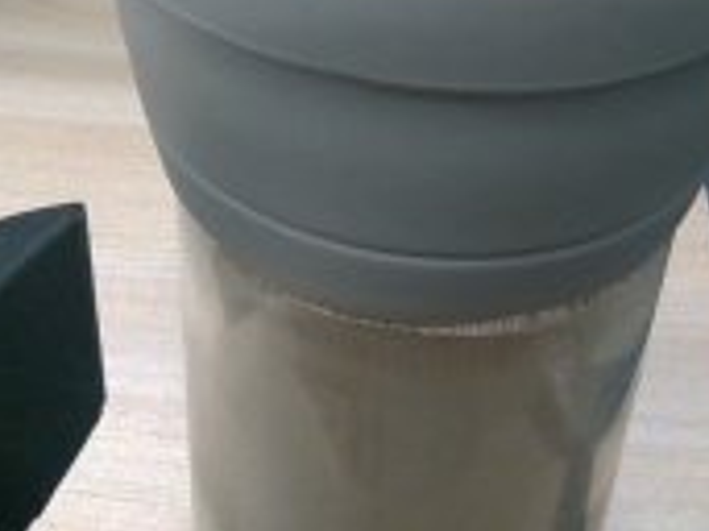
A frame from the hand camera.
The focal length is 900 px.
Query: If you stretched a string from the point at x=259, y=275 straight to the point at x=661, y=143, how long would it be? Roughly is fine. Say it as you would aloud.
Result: Thirty-five millimetres
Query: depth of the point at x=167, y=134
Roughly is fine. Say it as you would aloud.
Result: Seventy-one millimetres
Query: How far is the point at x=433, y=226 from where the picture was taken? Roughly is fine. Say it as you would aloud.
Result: Sixty-two millimetres
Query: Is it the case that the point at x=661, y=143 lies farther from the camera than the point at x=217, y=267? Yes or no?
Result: No
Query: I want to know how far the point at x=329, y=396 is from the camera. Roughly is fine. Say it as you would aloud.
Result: Eighty-six millimetres
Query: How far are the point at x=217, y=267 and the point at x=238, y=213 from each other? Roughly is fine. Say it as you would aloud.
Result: Fourteen millimetres
